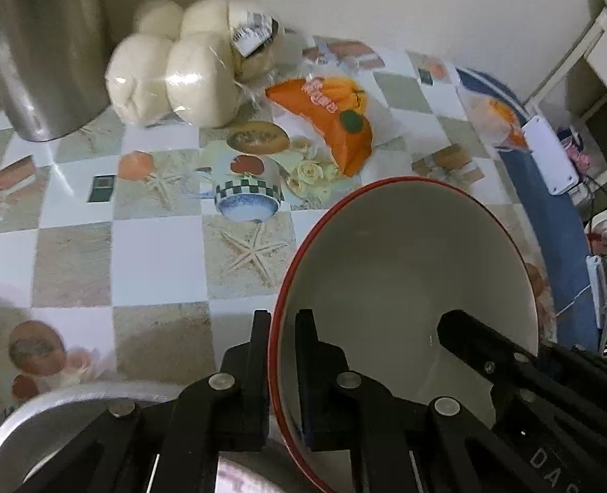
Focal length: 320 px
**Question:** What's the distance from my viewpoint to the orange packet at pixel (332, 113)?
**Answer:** About 0.239 meters

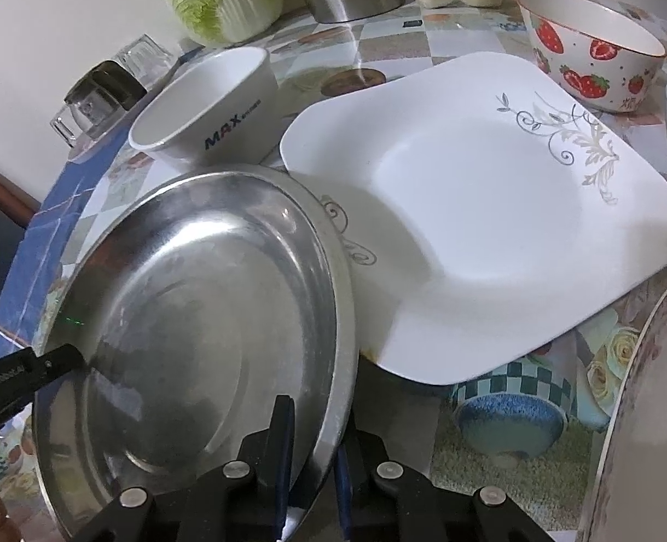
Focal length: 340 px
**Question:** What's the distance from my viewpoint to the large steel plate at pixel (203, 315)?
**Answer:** About 0.172 meters

